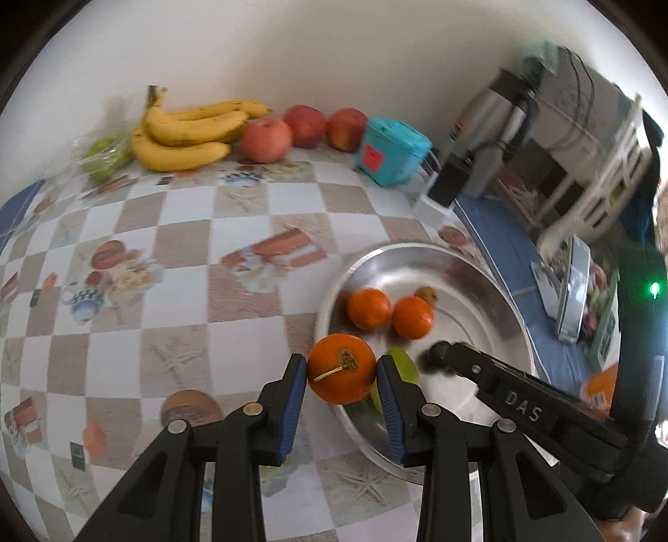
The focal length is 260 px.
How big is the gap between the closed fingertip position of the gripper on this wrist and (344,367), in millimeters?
20

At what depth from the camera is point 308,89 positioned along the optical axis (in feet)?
1.144

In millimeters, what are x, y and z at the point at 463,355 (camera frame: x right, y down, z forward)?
(86, 43, 158)

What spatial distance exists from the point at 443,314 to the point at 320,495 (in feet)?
0.697

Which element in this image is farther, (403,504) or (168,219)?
(168,219)

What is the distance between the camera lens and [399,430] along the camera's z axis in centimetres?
7.0

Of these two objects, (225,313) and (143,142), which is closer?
(225,313)

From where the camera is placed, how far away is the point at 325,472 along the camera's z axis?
0.159 meters

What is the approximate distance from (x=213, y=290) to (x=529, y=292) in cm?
43.4

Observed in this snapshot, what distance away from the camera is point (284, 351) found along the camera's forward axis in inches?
8.02

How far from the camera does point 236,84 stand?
1.001 feet

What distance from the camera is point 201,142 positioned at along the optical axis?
274mm

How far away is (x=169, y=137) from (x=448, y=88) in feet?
1.748

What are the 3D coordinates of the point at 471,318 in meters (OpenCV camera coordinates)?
(0.153, 0.029, 0.265)

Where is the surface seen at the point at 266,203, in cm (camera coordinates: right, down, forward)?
(-8.5, -10.6, 28.2)

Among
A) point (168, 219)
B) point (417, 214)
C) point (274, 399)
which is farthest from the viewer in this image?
point (417, 214)

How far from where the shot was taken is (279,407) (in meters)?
0.075

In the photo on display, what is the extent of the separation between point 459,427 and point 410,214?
0.323 meters

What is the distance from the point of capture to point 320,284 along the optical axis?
0.798 ft

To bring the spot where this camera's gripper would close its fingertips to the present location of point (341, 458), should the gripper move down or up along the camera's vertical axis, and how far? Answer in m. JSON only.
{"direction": "down", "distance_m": 0.092}

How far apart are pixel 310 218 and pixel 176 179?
7.97 inches

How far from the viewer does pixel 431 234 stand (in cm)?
32.7

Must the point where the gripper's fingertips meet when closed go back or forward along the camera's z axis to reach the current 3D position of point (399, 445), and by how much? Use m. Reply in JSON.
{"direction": "back", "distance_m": 0.064}

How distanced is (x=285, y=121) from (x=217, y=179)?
0.508 feet

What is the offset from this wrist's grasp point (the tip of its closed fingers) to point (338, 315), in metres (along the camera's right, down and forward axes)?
(0.001, -0.017, 0.080)

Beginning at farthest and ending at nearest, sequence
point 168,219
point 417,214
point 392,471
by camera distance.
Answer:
1. point 417,214
2. point 168,219
3. point 392,471
